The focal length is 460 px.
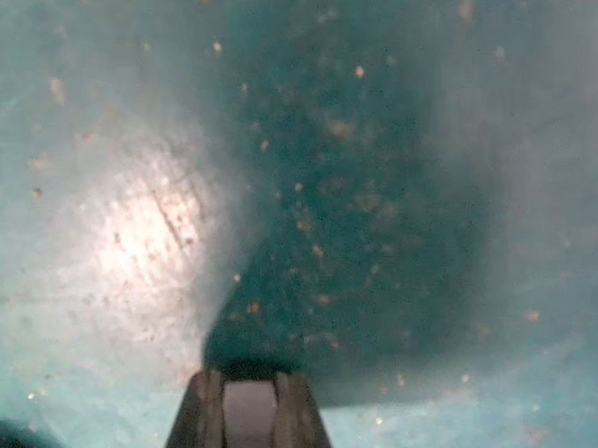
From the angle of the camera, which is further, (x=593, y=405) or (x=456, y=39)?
(x=593, y=405)

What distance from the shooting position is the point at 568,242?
8.4 cm

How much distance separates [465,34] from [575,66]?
0.016m

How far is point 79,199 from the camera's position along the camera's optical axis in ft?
0.268

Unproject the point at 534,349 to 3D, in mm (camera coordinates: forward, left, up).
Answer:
(96, -42, -20)

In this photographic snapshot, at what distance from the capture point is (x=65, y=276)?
0.298 ft

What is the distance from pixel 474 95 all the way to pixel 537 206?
2.1 cm

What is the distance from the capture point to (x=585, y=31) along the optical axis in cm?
6.6

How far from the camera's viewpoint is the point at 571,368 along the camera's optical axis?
9.8 cm

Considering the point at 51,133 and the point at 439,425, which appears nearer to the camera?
the point at 51,133

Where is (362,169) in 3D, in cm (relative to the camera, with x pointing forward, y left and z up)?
(7.8, -1.0, 0.9)

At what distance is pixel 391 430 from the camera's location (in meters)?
0.108

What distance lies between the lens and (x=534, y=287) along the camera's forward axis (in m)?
0.089

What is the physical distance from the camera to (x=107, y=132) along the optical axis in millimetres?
75

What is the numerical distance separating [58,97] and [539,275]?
0.087 metres

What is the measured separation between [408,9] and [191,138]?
0.125 ft

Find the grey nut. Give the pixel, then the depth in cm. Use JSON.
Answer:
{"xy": [249, 422], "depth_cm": 8.8}

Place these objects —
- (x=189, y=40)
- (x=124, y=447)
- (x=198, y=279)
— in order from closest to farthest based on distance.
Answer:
(x=189, y=40) < (x=198, y=279) < (x=124, y=447)
